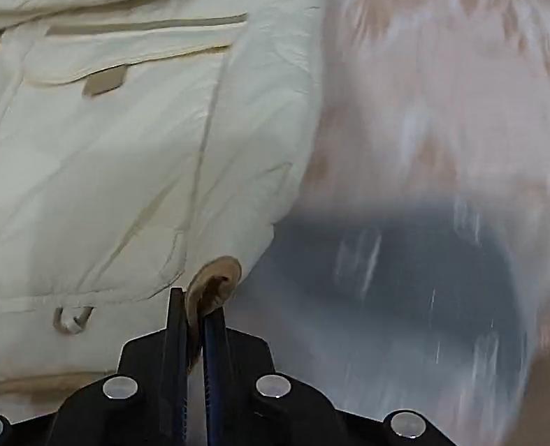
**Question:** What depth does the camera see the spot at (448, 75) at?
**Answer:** around 28.0 centimetres

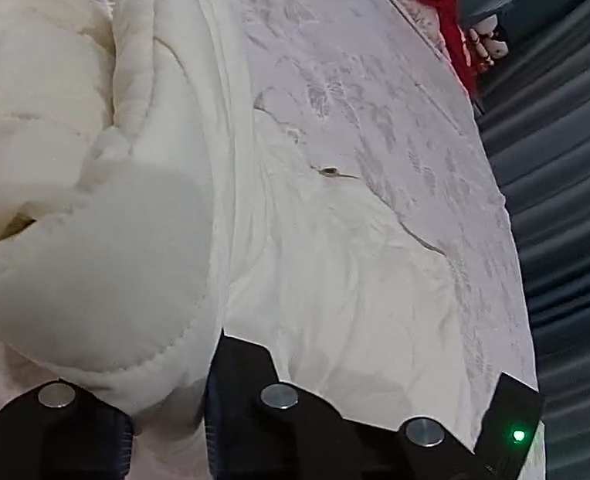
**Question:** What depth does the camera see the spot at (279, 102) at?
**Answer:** around 49.9 centimetres

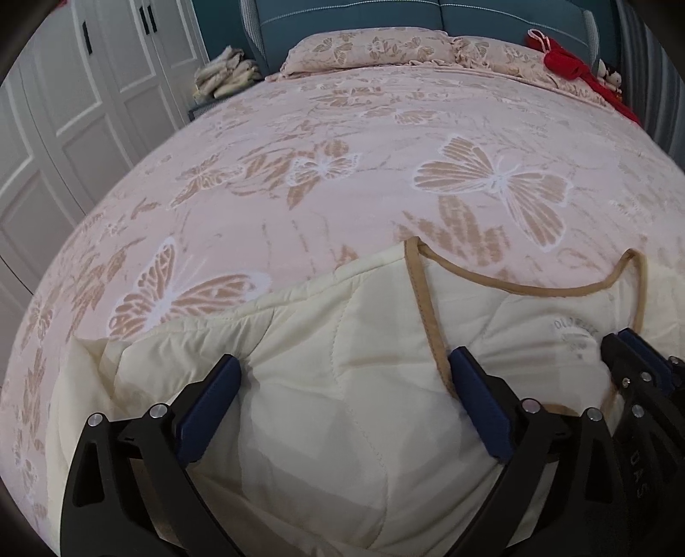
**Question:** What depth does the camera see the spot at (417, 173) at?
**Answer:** around 19.4 centimetres

